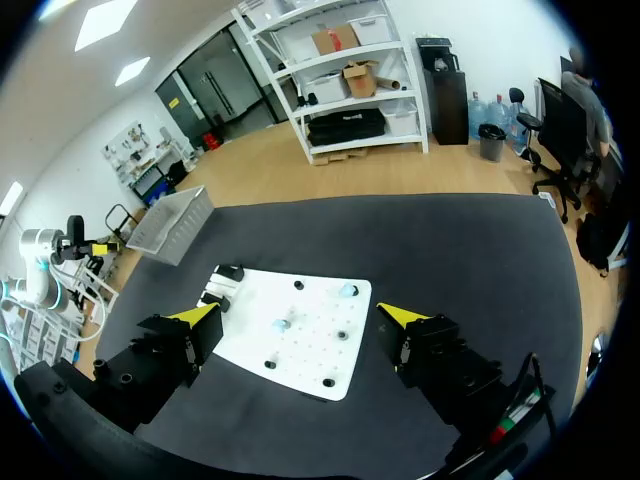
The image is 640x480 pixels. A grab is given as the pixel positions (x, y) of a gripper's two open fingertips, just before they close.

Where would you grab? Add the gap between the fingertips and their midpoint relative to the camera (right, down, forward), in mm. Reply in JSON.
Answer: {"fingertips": [[227, 284], [234, 264]], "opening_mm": 44, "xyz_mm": [-138, 75, 366]}

